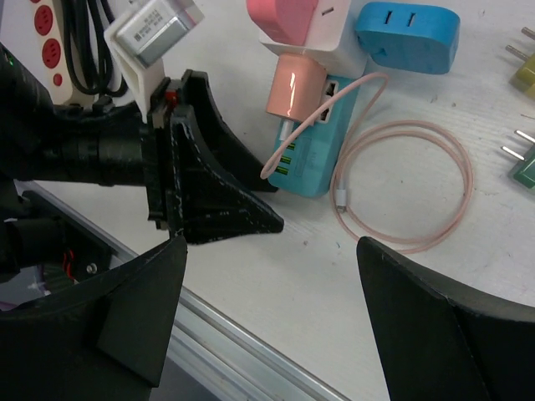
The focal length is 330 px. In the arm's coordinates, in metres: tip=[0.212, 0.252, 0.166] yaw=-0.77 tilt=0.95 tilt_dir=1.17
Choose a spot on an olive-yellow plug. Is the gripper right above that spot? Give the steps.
Olive-yellow plug: pixel (522, 81)
Where the gripper would land: (353, 223)
Offset right in the image ~ 0.117 m
Offset up in the image ~ 0.097 m
Image right, in the arm's axes = (cos(yaw), sin(yaw)) = (cos(-0.77), sin(-0.77)) = (0.718, -0.696)
Image up, in the arm's axes = (-sin(yaw), cos(yaw)) = (0.696, 0.718)
Move = offset right * image right + offset up * image up = 0.117 * (0.718, -0.696) + 0.097 * (0.696, 0.718) = (0.152, -0.012) m
Target = tip + move = (0.212, 0.252) + (0.152, -0.012) = (0.364, 0.240) m
Distance to move = sqrt(0.152**2 + (-0.012)**2) = 0.152 m
Lined up (within 0.02 m)? 0.152 >= 0.02, so no
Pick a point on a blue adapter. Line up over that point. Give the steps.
Blue adapter: pixel (405, 37)
Where the gripper would land: (353, 223)
Offset right in the image ~ 0.052 m
Offset up in the image ~ 0.109 m
Image right, in the arm's axes = (cos(yaw), sin(yaw)) = (cos(-0.77), sin(-0.77)) = (0.718, -0.696)
Image up, in the arm's axes = (-sin(yaw), cos(yaw)) = (0.696, 0.718)
Move = offset right * image right + offset up * image up = 0.052 * (0.718, -0.696) + 0.109 * (0.696, 0.718) = (0.113, 0.042) m
Target = tip + move = (0.212, 0.252) + (0.113, 0.042) = (0.325, 0.294) m
Distance to move = sqrt(0.113**2 + 0.042**2) = 0.121 m
Lined up before moving (within 0.02 m)? 0.121 >= 0.02, so no
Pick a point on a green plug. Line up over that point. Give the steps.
Green plug: pixel (522, 173)
Where the gripper would land: (353, 223)
Offset right in the image ~ 0.117 m
Offset up in the image ~ 0.038 m
Image right, in the arm's axes = (cos(yaw), sin(yaw)) = (cos(-0.77), sin(-0.77)) = (0.718, -0.696)
Image up, in the arm's axes = (-sin(yaw), cos(yaw)) = (0.696, 0.718)
Move = offset right * image right + offset up * image up = 0.117 * (0.718, -0.696) + 0.038 * (0.696, 0.718) = (0.110, -0.054) m
Target = tip + move = (0.212, 0.252) + (0.110, -0.054) = (0.322, 0.198) m
Distance to move = sqrt(0.110**2 + (-0.054)**2) = 0.123 m
Lined up before moving (within 0.02 m)? 0.123 >= 0.02, so no
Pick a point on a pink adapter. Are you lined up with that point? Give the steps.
Pink adapter: pixel (285, 20)
Where the gripper would land: (353, 223)
Offset right in the image ~ -0.004 m
Offset up in the image ~ 0.115 m
Image right, in the arm's axes = (cos(yaw), sin(yaw)) = (cos(-0.77), sin(-0.77)) = (0.718, -0.696)
Image up, in the arm's axes = (-sin(yaw), cos(yaw)) = (0.696, 0.718)
Move = offset right * image right + offset up * image up = -0.004 * (0.718, -0.696) + 0.115 * (0.696, 0.718) = (0.077, 0.085) m
Target = tip + move = (0.212, 0.252) + (0.077, 0.085) = (0.289, 0.337) m
Distance to move = sqrt(0.077**2 + 0.085**2) = 0.115 m
Lined up (within 0.02 m)? 0.115 >= 0.02, so no
